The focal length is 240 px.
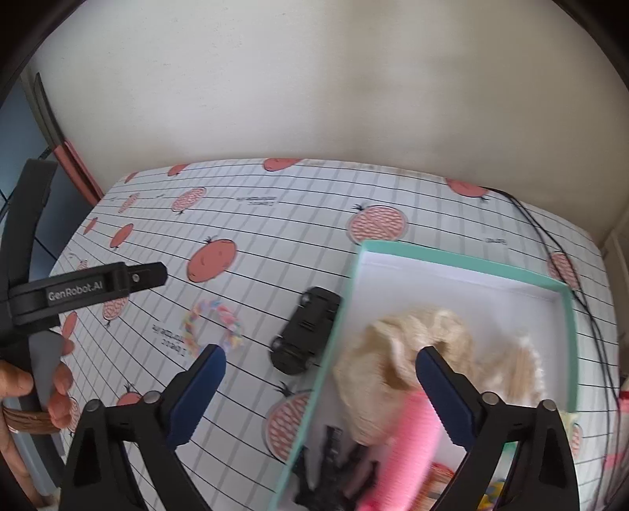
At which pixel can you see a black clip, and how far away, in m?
(334, 468), 0.132 m

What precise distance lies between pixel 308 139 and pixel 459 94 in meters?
0.256

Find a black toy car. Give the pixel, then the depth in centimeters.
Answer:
(307, 334), 18.8 centimeters

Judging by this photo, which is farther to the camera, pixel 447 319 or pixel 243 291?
pixel 243 291

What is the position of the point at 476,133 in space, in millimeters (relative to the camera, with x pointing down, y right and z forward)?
(-199, 237, 257)

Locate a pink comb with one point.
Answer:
(405, 444)

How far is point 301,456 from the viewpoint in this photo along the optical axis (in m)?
0.145

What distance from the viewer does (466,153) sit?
290 mm

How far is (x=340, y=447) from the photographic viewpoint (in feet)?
0.476

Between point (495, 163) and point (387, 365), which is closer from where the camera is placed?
point (387, 365)

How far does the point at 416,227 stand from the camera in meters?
0.260

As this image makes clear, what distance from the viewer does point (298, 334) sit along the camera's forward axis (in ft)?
0.631

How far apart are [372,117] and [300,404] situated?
1.226ft

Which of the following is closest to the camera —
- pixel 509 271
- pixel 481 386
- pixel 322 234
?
pixel 481 386

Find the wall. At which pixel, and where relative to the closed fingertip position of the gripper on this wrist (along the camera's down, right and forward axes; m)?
[315, 98], offset (-0.298, -0.003, 0.178)

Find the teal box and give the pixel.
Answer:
(566, 334)

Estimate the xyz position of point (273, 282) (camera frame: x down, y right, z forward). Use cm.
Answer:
(1.6, -4.6, 25.3)

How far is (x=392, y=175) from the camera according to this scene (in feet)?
1.046

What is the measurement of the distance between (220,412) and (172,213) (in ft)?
1.121

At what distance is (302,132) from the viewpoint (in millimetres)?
358

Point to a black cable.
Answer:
[550, 252]

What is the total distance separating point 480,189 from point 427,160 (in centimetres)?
9.5

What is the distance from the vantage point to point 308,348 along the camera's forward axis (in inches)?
7.07
